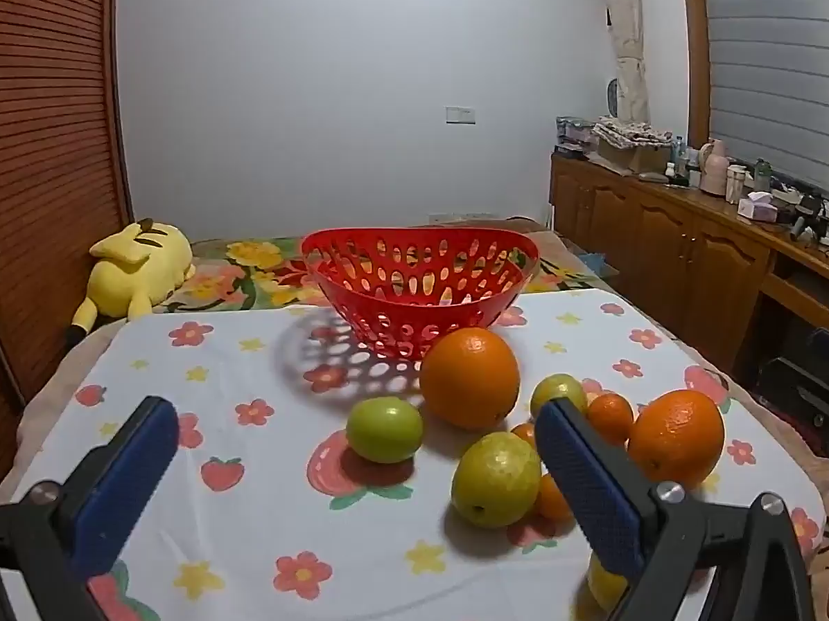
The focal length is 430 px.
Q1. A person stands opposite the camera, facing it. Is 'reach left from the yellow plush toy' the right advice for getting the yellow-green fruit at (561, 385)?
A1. yes

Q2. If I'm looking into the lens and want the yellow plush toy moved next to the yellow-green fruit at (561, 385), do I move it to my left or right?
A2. left

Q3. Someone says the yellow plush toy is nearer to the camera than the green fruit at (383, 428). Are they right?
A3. no

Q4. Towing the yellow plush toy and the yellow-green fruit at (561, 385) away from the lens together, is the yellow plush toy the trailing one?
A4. no

